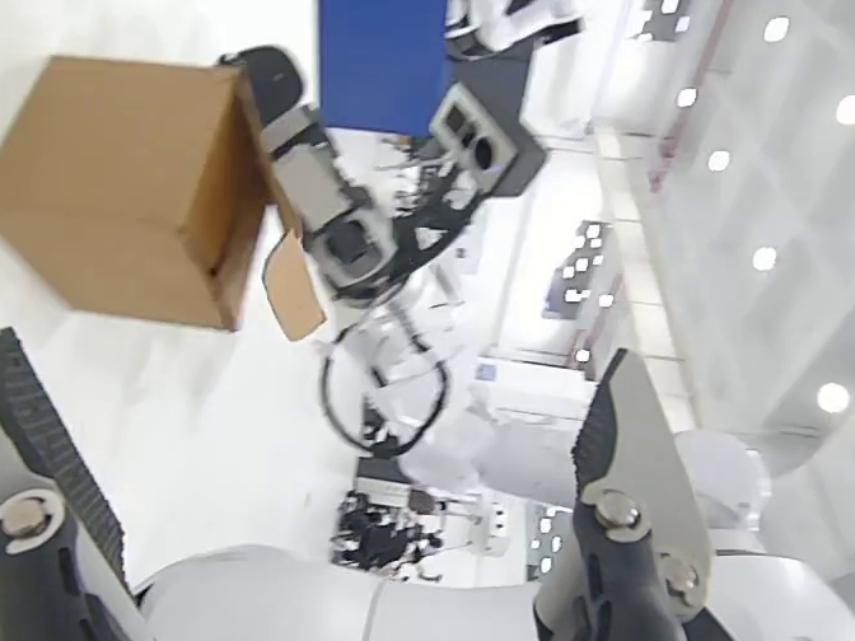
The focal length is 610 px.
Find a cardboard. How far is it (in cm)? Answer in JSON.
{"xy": [131, 183], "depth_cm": 21.5}
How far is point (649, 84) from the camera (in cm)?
770.8
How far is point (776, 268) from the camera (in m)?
6.436
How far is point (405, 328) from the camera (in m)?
0.425
